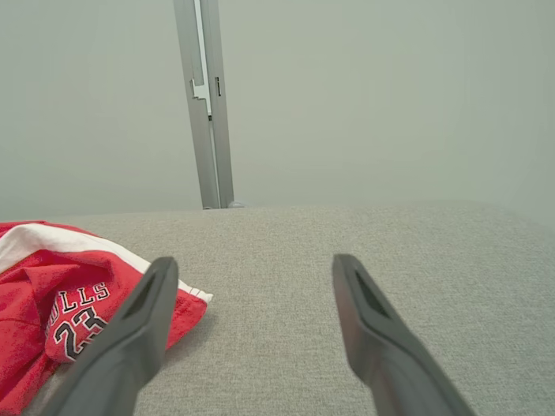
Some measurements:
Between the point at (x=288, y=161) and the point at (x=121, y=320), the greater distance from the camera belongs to the point at (x=288, y=161).
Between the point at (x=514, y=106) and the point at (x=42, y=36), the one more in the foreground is the point at (x=42, y=36).
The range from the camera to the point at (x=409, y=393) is 67 millimeters.
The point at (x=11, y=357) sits 217 millimeters from the camera.
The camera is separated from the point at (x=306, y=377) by 252 millimeters.
